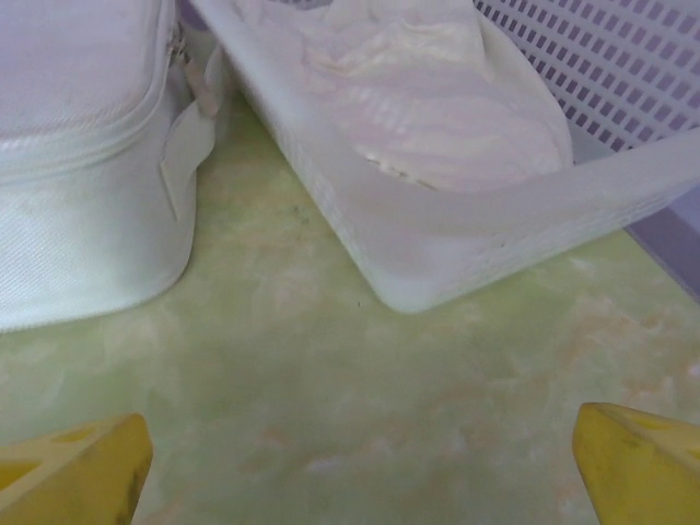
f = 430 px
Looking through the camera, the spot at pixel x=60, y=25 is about 19.6cm away.
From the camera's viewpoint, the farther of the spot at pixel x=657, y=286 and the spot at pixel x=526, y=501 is the spot at pixel x=657, y=286.
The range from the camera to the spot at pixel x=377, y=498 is 15.6cm.
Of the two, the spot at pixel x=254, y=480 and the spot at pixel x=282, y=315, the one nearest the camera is the spot at pixel x=254, y=480.
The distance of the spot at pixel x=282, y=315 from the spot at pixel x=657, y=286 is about 20.2cm.
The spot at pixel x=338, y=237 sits 24.1cm from the camera.
